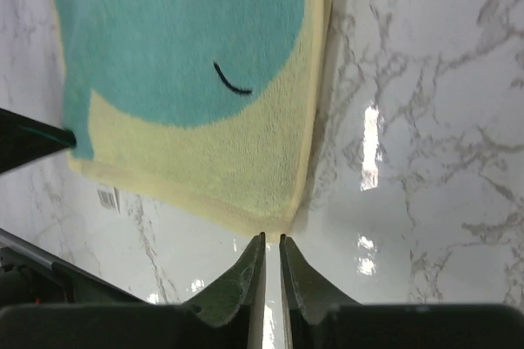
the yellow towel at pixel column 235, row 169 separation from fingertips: 64 millimetres
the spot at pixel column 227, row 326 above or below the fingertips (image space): below
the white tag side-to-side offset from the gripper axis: left by 144 millimetres
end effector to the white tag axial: 113 millimetres
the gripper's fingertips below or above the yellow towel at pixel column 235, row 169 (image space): below
